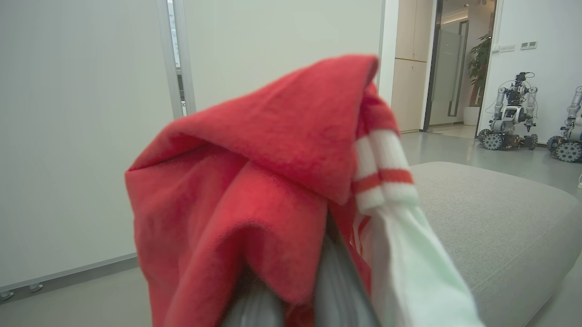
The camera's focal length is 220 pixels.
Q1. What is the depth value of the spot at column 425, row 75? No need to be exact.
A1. Approximately 12 feet.

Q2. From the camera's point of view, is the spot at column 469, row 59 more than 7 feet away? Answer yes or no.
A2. yes

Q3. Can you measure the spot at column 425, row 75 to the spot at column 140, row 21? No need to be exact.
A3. approx 14 feet

